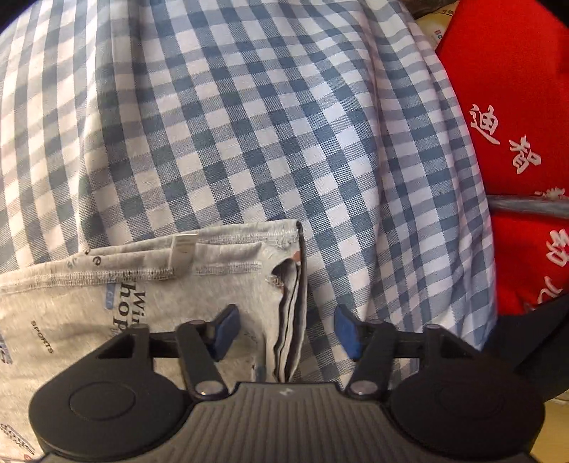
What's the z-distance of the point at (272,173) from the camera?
around 18.5 cm
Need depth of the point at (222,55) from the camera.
around 16.5 cm
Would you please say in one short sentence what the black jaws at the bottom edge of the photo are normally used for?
They are normally used for gripping and holding objects.
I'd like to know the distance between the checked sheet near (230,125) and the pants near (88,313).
around 15.5 cm
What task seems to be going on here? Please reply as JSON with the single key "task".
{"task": "handling or folding a garment on a checked sheet"}
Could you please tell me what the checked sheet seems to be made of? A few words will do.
Woven fabric, possibly cotton
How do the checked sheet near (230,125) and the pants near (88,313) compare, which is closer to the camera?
the pants
